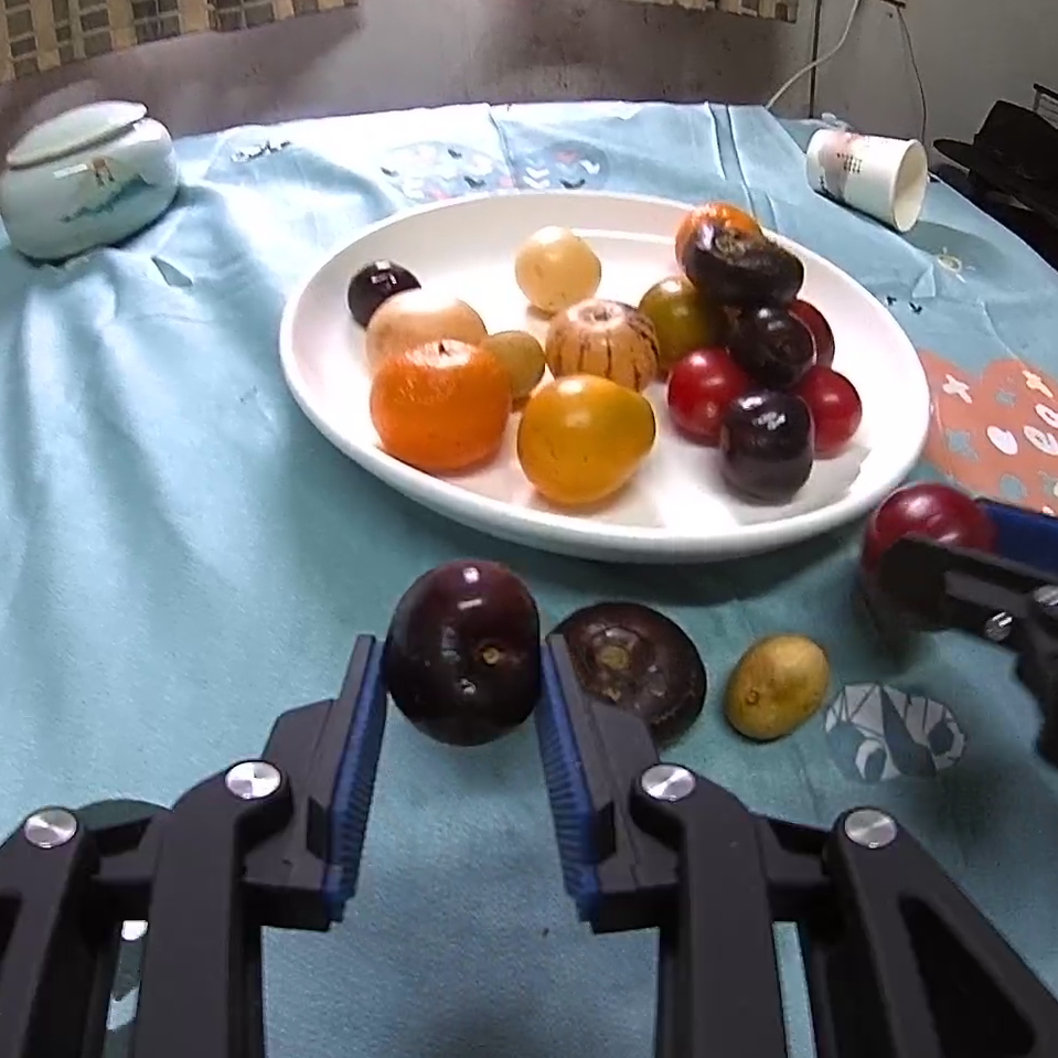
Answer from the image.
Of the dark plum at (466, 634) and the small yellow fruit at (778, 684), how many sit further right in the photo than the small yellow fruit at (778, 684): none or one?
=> None
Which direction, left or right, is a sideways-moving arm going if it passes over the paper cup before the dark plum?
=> Left
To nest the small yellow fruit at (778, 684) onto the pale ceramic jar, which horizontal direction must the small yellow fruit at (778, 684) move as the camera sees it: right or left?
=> Left
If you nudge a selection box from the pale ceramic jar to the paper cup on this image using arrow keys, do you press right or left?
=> Right
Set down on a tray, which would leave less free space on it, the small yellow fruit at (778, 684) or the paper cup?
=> The paper cup
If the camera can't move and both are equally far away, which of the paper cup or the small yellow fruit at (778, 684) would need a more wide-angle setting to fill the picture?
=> The paper cup
